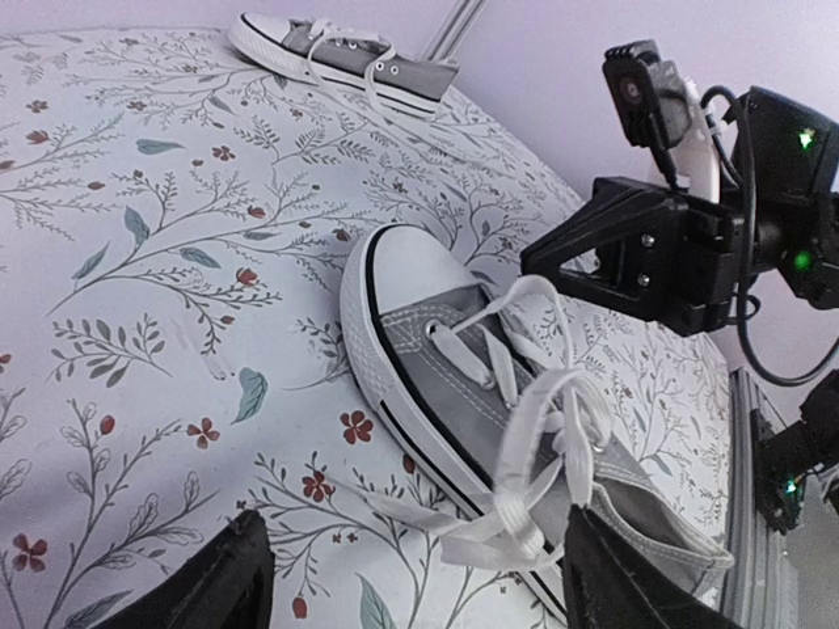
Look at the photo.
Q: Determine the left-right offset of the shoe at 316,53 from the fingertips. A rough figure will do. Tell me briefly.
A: Roughly 98 millimeters to the left.
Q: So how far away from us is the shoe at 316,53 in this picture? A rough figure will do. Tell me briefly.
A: Approximately 378 millimeters.
